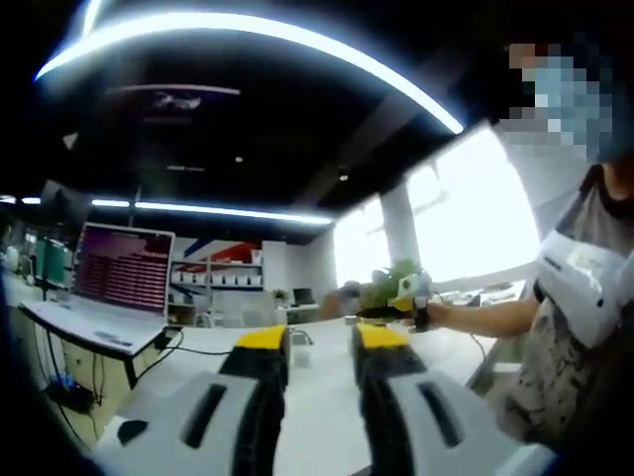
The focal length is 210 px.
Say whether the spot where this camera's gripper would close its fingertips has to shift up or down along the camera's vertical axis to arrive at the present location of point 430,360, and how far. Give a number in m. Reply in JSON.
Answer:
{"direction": "down", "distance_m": 0.254}

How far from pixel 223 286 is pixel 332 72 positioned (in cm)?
492.3

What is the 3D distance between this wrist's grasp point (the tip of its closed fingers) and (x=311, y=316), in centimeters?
346.2

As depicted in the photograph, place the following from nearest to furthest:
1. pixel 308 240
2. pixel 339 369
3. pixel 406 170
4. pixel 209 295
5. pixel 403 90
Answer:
1. pixel 339 369
2. pixel 403 90
3. pixel 406 170
4. pixel 209 295
5. pixel 308 240

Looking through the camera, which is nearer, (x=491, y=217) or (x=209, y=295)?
(x=491, y=217)

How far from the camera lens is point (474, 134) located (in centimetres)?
196.1

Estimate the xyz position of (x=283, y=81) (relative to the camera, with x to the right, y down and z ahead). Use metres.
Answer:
(-0.405, -1.657, 1.741)

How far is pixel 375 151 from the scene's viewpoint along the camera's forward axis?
9.338 feet

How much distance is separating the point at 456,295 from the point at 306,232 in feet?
15.896

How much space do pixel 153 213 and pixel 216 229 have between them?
1.832m

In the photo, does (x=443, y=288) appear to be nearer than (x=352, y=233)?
Yes

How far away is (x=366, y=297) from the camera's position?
130.3cm

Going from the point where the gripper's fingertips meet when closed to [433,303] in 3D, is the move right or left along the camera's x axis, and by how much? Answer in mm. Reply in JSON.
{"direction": "right", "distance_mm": 268}

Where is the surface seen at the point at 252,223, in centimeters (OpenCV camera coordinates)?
(-174.1, -32.7, 499.0)

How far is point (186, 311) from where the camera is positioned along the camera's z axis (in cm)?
397.1

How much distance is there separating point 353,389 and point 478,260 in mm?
2465

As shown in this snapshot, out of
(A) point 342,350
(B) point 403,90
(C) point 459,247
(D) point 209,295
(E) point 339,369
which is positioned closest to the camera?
(E) point 339,369

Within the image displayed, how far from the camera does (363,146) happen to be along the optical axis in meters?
2.754

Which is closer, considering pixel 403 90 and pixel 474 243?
pixel 403 90

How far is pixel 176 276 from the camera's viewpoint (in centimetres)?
420.5

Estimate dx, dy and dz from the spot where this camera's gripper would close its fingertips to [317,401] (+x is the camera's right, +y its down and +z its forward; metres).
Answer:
(-0.005, 0.247, 0.164)

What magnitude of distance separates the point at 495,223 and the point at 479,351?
223.4cm

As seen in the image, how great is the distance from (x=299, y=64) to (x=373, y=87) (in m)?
0.854

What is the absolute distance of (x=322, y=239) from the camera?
5.575 m

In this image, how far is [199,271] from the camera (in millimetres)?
4567

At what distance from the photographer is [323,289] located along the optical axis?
5.243 meters

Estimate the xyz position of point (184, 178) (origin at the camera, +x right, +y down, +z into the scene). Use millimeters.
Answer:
(-2404, -1012, 2965)
